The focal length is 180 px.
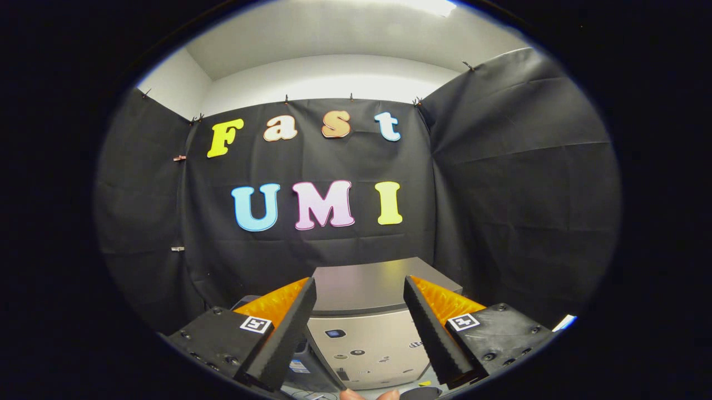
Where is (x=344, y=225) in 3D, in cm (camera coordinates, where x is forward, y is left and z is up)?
(100.5, 8.8, -11.8)

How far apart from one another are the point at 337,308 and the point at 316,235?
2.226 ft

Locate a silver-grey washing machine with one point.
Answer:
(364, 289)

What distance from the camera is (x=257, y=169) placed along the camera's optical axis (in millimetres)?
941

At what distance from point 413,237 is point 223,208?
3.862ft

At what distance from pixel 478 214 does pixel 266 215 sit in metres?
1.190

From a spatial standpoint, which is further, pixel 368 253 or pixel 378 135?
pixel 378 135

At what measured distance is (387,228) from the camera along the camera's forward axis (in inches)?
41.58

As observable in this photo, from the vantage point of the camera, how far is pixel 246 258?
0.852 metres

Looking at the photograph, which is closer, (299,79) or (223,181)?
(223,181)

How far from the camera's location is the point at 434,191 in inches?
45.77

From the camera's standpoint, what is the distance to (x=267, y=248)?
89.3 cm

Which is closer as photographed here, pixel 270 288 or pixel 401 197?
pixel 270 288

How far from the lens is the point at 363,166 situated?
1.085 metres

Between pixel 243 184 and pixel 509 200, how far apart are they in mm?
1449

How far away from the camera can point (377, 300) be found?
34.4 cm

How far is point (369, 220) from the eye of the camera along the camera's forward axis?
104.0 cm

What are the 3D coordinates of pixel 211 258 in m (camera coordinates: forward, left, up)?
(0.792, 0.913, -0.360)
